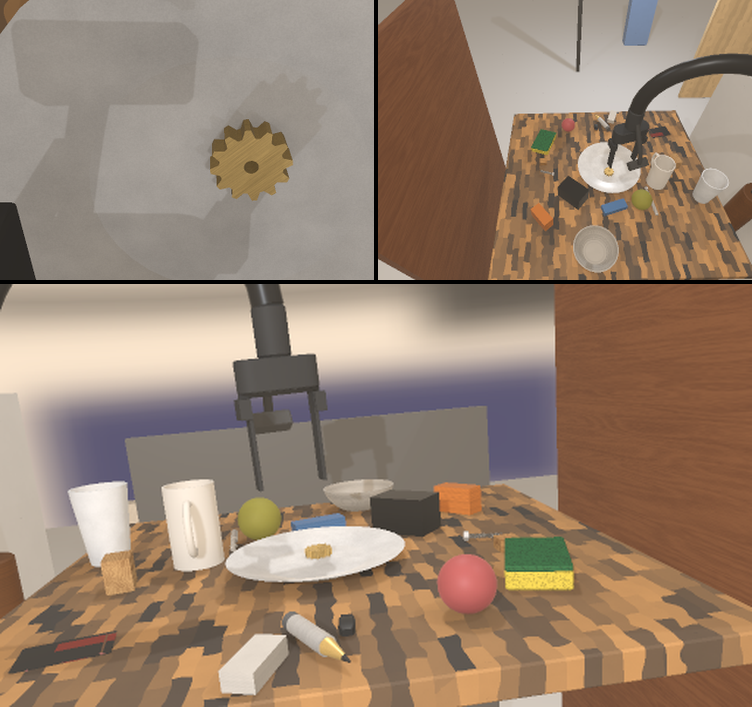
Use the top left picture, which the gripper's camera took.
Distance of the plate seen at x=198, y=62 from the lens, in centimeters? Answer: 17.2 cm
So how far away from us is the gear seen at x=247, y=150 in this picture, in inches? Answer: 7.0 in
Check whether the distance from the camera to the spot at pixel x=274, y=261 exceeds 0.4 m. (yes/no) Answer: no
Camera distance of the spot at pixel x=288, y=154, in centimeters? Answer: 18.4 cm
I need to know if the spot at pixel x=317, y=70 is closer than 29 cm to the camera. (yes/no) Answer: yes
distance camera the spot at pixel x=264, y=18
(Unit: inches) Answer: 6.2 in
